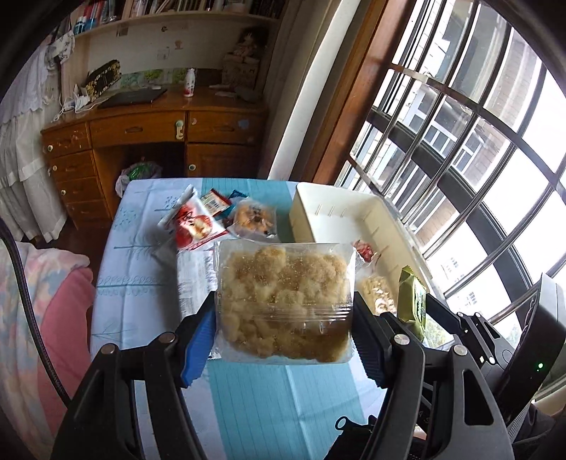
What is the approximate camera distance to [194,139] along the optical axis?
0.833 metres

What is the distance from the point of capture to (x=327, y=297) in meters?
0.096

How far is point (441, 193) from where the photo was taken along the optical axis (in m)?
0.433

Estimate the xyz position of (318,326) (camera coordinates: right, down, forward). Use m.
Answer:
(0.017, 0.039, 0.093)

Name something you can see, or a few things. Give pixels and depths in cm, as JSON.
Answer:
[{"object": "table", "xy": [141, 283], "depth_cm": 31.7}]

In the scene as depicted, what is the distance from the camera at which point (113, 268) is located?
0.313m

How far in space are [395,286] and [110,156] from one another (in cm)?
140.2

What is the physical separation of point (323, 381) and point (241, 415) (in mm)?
142

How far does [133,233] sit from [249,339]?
407mm

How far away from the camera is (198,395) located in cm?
23.6

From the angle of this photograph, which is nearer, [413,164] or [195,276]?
[195,276]

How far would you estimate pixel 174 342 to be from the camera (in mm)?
68

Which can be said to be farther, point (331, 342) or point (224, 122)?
point (224, 122)

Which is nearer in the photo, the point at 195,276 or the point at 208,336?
the point at 208,336

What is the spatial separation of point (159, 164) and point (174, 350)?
1.458 metres

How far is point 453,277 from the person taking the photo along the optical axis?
387 millimetres

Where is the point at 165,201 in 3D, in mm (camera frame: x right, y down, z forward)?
(-267, -90, 448)

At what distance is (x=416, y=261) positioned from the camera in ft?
1.340
